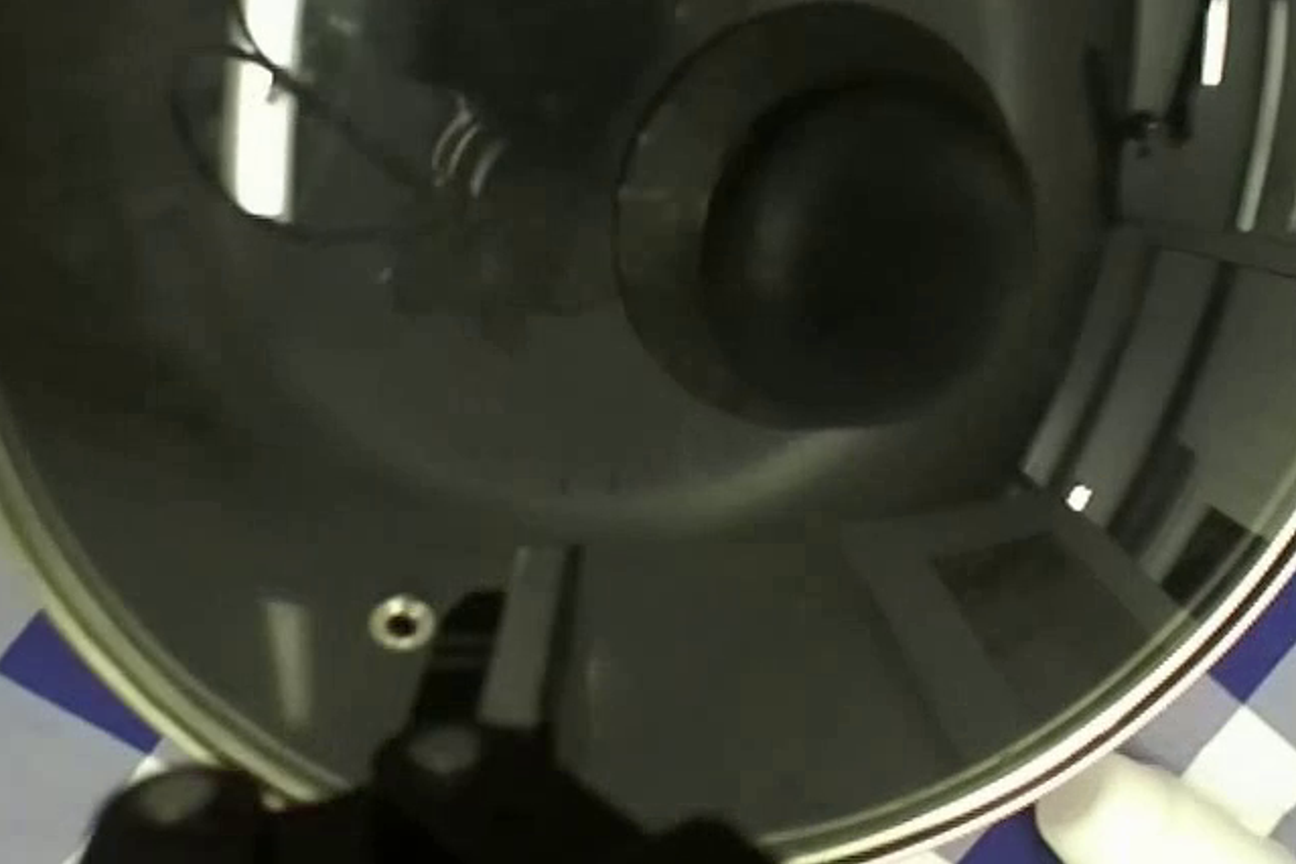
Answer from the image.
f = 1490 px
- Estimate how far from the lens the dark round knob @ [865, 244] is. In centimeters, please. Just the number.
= 18.6
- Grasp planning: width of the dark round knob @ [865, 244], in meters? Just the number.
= 0.042
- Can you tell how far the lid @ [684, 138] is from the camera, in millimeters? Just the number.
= 192
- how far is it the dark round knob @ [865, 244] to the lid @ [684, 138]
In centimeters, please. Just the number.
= 2.8
